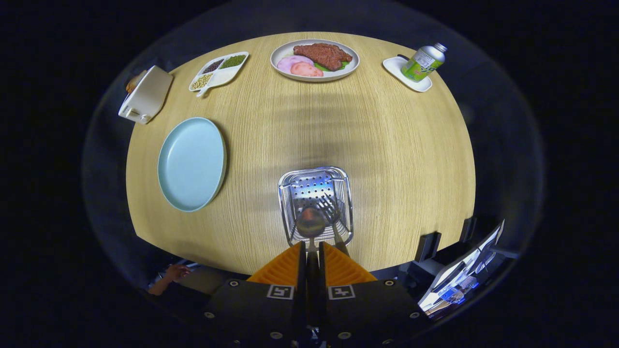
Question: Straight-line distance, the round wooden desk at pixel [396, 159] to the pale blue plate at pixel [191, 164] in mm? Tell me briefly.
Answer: Close to 406 millimeters.

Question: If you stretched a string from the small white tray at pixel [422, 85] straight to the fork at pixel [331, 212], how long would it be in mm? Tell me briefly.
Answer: I get 430 millimeters.

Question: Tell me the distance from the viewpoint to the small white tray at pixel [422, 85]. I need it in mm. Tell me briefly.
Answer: It's 261 millimeters away.

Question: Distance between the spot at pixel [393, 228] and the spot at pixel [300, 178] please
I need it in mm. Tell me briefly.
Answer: Close to 209 millimeters.

